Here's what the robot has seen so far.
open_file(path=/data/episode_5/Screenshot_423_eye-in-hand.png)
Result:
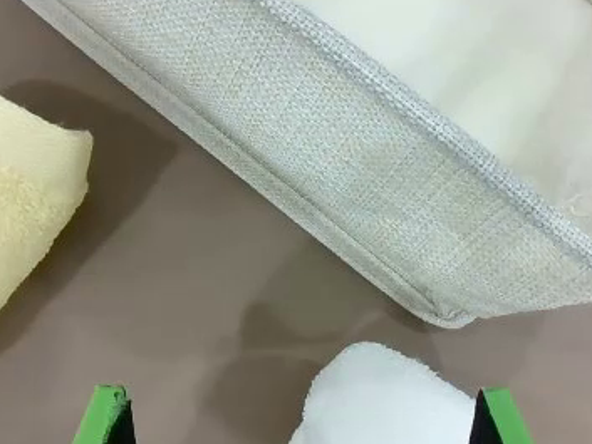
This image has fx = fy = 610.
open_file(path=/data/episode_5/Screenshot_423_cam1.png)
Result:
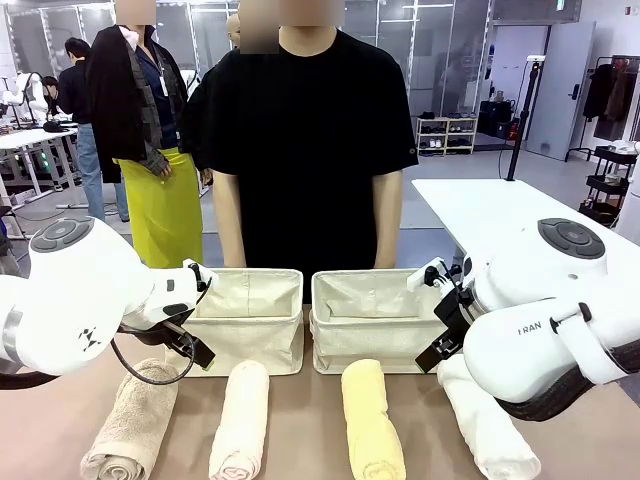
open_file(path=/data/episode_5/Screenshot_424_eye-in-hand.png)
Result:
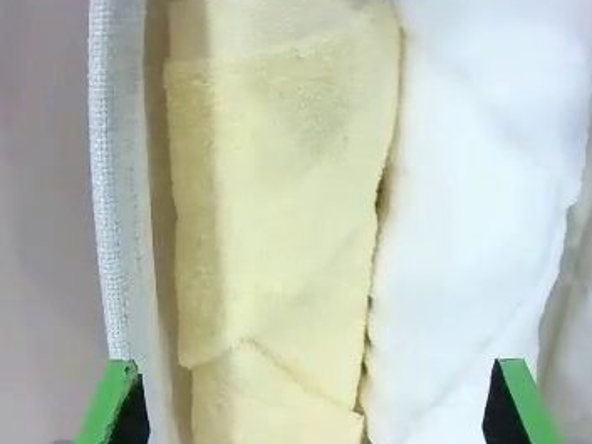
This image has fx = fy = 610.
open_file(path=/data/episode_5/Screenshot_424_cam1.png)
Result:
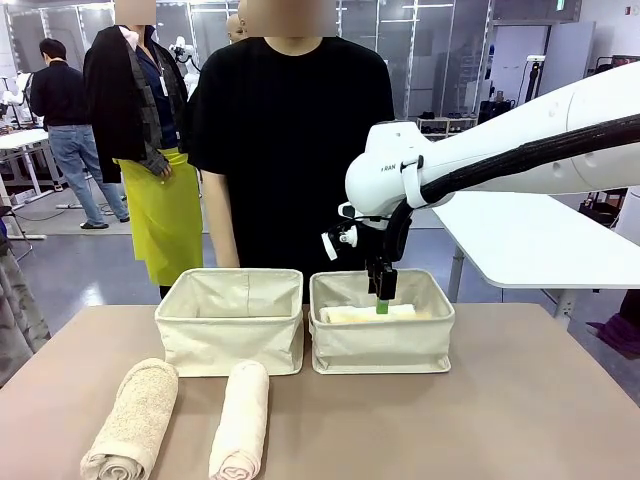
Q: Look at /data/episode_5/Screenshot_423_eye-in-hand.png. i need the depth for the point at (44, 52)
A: Approximately 9.5 inches.
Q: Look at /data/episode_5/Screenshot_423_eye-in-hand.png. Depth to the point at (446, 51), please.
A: That's 10.6 inches.
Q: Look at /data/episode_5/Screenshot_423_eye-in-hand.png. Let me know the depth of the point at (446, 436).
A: Depth: 7.0 inches.
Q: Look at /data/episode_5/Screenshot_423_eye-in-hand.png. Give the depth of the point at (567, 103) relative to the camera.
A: The camera is 10.2 inches from the point at (567, 103).
